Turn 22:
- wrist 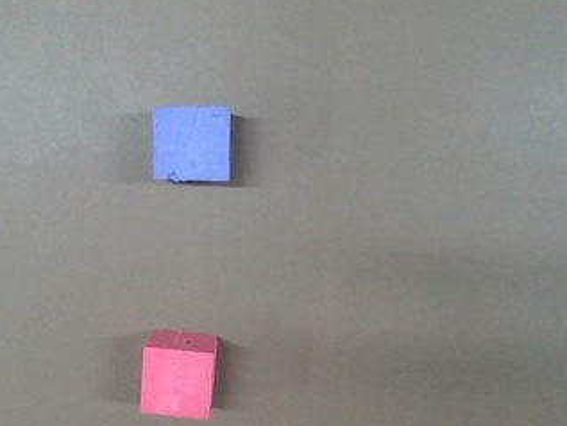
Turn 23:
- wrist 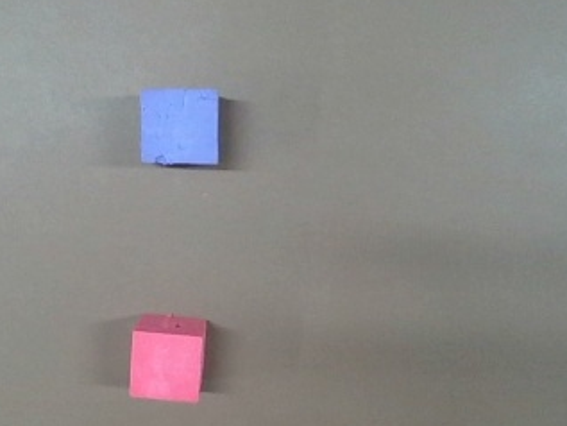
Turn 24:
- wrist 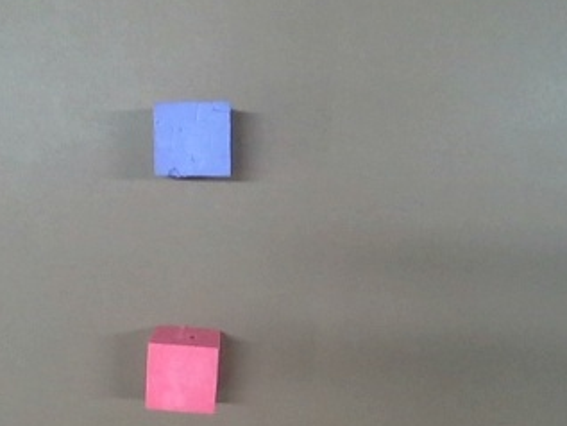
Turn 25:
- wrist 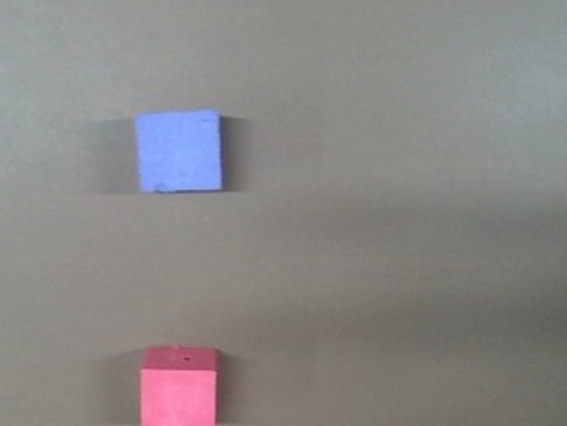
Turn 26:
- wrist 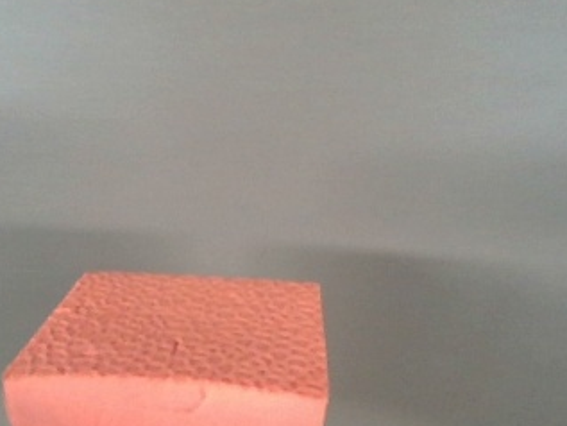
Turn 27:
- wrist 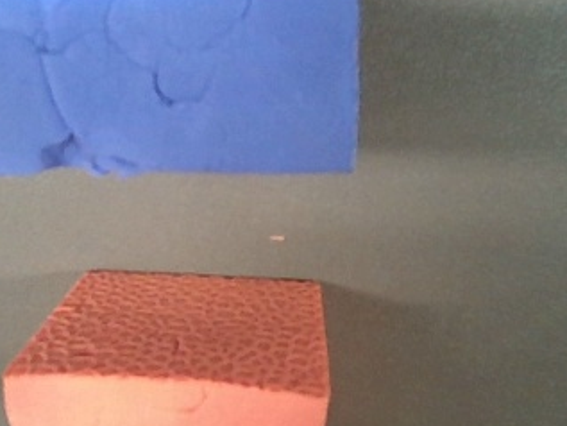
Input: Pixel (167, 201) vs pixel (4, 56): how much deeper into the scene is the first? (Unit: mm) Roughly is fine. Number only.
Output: 66
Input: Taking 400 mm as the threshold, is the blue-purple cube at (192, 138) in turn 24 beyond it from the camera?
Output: yes
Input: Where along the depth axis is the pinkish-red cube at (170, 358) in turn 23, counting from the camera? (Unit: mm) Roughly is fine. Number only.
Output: 572
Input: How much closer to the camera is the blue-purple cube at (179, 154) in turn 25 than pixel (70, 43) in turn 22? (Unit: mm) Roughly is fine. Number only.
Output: 84
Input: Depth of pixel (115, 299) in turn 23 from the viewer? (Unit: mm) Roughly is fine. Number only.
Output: 623
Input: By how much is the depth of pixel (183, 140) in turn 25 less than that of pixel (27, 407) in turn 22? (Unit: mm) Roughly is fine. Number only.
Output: 104
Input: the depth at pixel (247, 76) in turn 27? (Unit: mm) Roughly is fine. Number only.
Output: 106
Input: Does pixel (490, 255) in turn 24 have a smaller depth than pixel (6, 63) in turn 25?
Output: no
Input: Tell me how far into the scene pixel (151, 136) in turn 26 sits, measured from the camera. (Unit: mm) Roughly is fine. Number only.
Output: 289
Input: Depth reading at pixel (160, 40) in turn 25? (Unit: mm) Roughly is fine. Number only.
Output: 569
